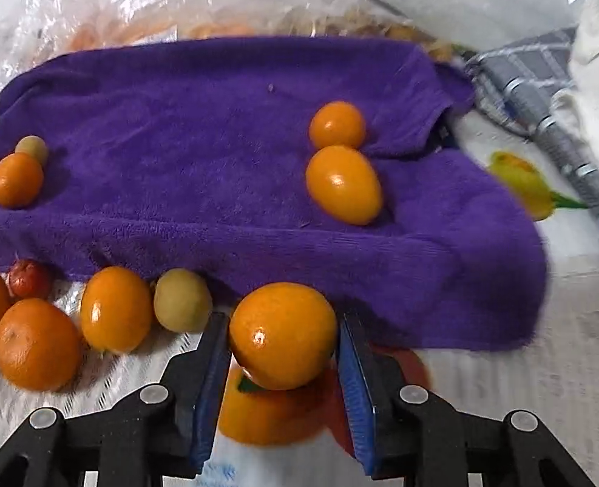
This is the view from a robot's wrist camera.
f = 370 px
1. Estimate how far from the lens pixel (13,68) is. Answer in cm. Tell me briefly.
About 28.4 cm.
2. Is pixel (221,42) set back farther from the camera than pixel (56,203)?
yes
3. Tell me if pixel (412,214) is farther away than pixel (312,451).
yes
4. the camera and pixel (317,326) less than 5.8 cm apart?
no
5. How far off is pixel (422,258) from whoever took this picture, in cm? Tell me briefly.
Looks like 12.6 cm.
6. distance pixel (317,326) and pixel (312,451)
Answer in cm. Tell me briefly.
Approximately 5.1 cm.
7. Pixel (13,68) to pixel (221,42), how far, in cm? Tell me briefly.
Around 24.8 cm, point to point.
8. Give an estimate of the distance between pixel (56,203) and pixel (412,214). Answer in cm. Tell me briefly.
About 20.4 cm.
